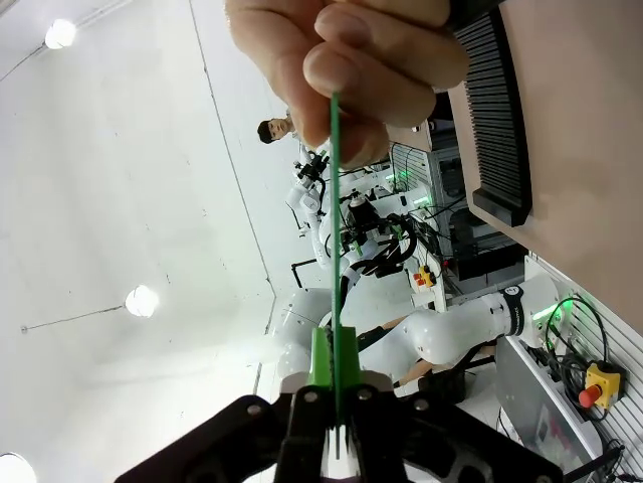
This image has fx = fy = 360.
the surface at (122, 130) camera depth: 443.4 cm.
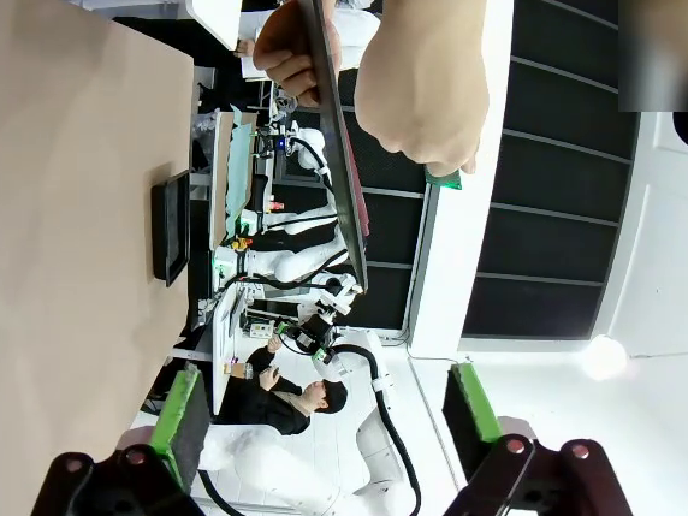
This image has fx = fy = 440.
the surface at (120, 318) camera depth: 56.2 cm.
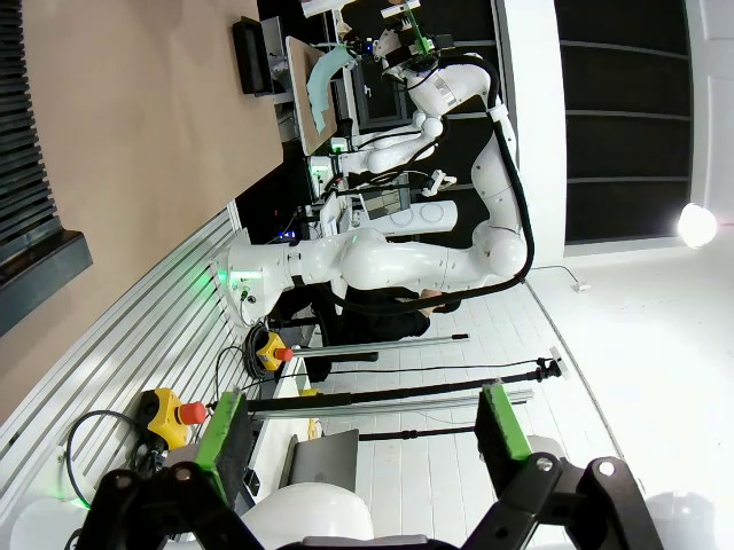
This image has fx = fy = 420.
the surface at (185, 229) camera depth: 54.5 cm.
